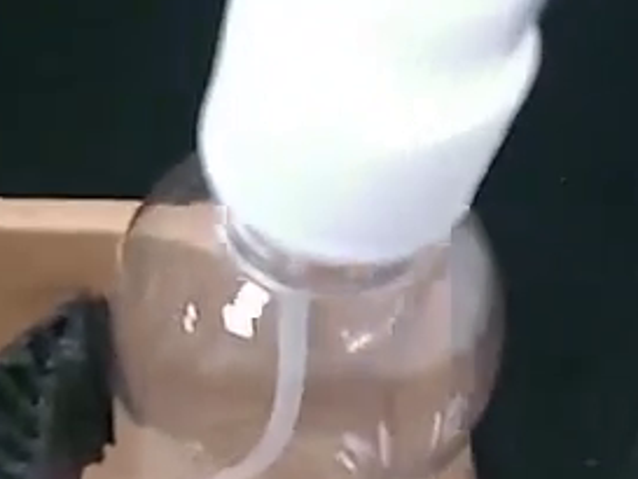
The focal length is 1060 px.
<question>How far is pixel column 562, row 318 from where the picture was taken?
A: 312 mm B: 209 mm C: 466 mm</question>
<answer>B</answer>
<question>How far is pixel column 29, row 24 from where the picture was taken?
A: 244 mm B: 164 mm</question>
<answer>A</answer>
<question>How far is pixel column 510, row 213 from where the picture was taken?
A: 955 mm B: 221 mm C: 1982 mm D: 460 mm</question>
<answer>B</answer>
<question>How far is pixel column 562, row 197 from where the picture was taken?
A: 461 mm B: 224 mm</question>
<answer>B</answer>
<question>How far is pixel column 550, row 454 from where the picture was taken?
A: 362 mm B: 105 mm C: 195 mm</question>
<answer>C</answer>
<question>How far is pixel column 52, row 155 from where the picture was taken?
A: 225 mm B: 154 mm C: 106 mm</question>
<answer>A</answer>
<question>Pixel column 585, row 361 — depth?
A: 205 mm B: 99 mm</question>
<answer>A</answer>
